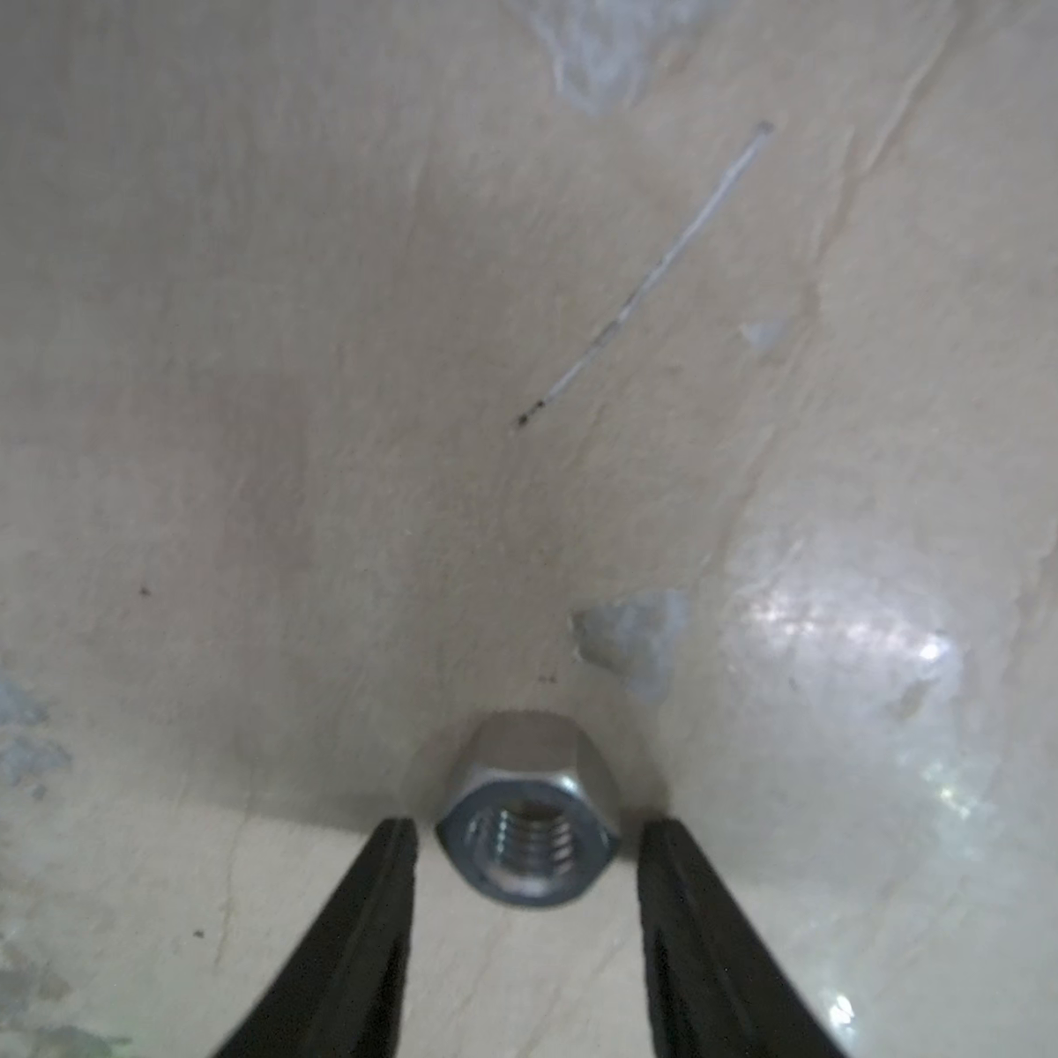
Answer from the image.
need width of the nut
A rough figure will do.
=> The nut: about 25 millimetres.
